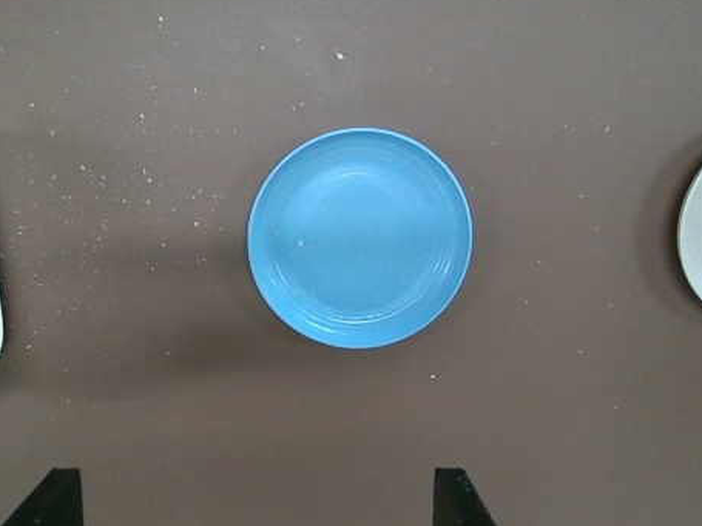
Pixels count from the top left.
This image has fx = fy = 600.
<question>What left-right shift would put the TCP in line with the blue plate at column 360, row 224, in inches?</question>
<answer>2.6 in to the right.</answer>
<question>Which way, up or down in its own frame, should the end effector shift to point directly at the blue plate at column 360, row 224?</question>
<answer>Up.</answer>
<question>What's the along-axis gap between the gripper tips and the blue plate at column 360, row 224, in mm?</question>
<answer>383 mm.</answer>
